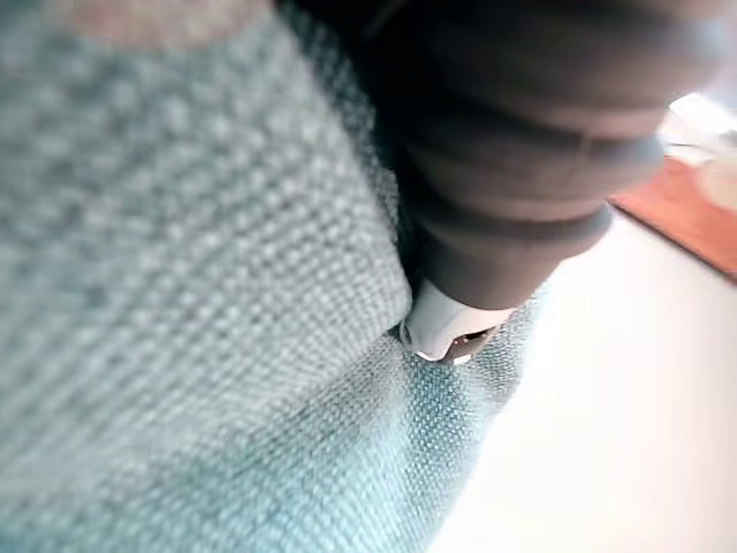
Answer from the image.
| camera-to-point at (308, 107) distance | 5.7 cm |
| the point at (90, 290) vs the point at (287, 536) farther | The point at (287, 536) |
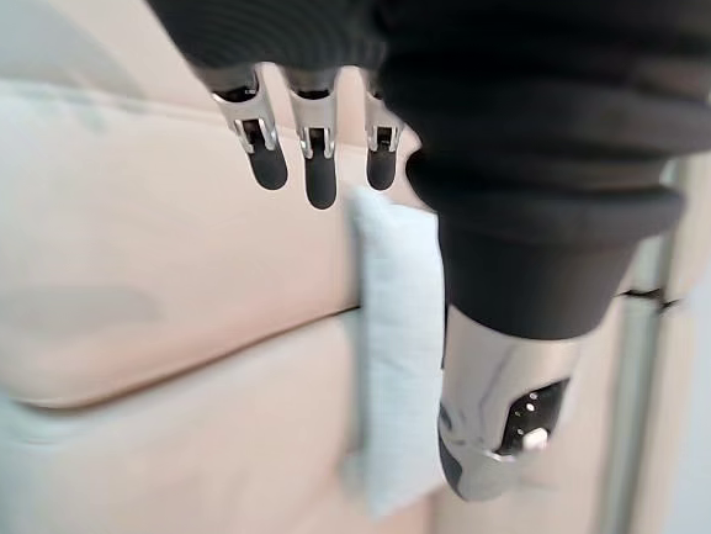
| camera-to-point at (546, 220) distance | 6.1 cm |
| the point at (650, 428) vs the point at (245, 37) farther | The point at (650, 428) |
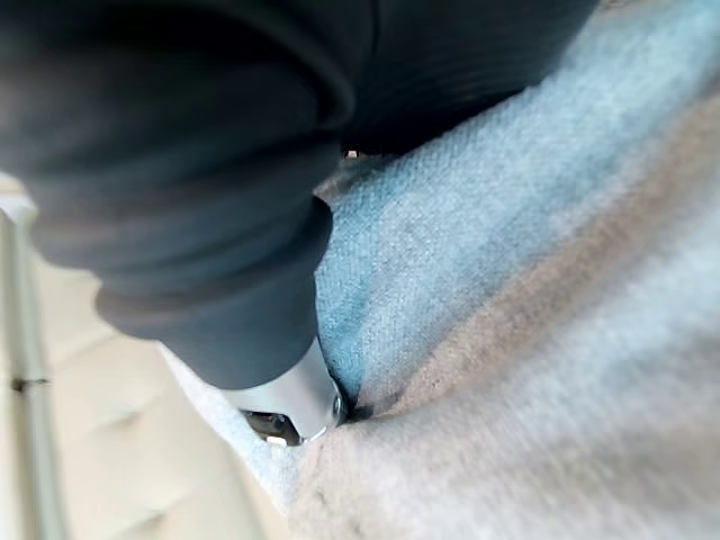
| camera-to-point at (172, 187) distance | 6.3 cm |
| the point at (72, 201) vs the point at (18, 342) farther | The point at (18, 342) |
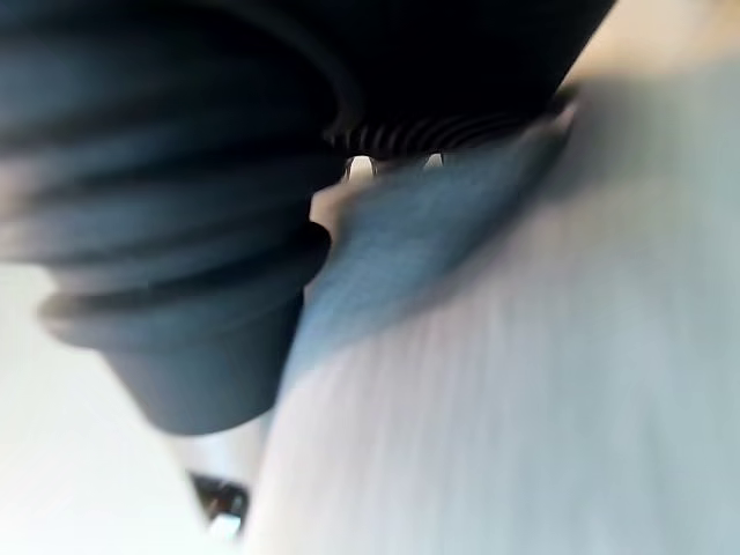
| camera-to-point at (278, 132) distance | 5.4 cm |
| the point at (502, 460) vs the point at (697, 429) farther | The point at (502, 460) |
